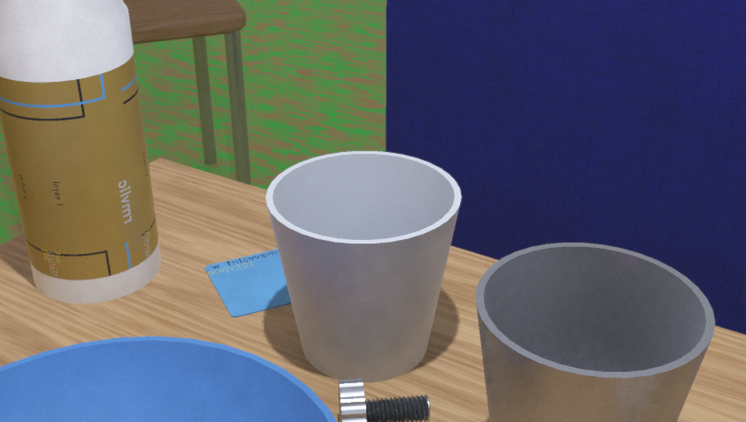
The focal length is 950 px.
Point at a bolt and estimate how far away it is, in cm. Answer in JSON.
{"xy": [378, 409], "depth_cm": 40.4}
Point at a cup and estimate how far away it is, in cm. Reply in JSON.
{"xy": [363, 282], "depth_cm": 40.7}
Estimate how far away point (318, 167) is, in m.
0.463
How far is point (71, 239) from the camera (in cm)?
48.4
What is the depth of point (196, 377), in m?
0.403
